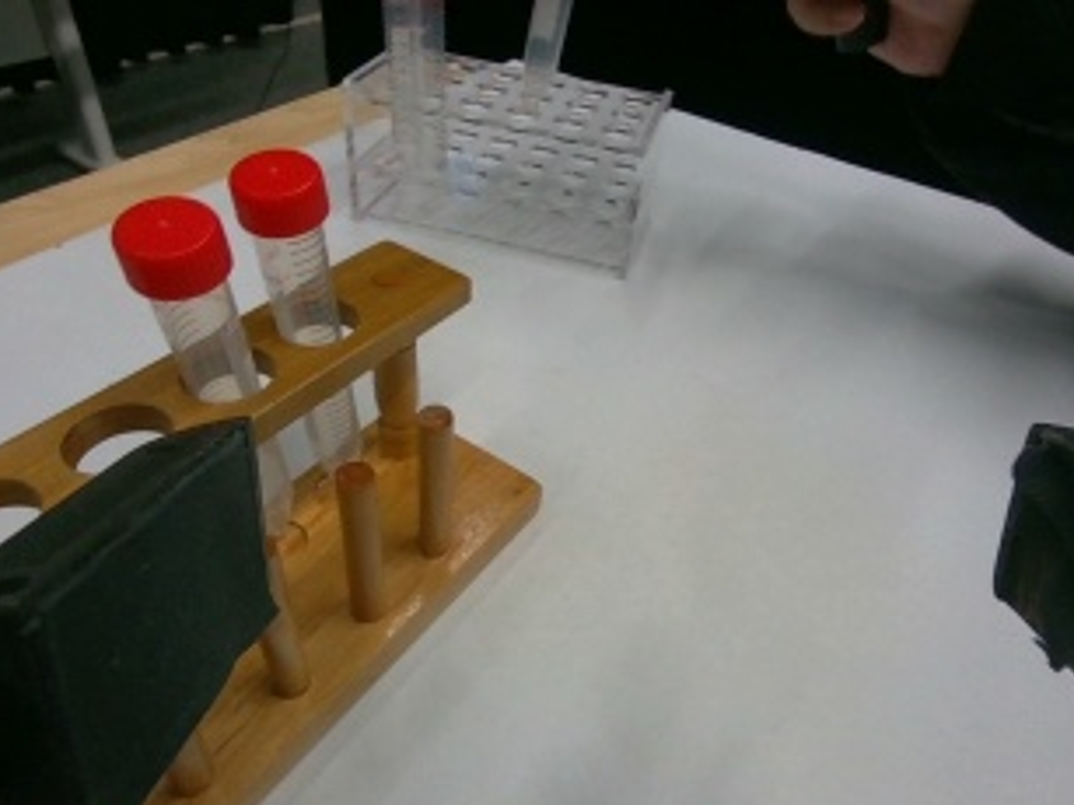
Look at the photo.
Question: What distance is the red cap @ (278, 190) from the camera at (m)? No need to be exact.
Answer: 0.17m.

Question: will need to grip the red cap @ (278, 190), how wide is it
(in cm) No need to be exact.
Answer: 2cm.

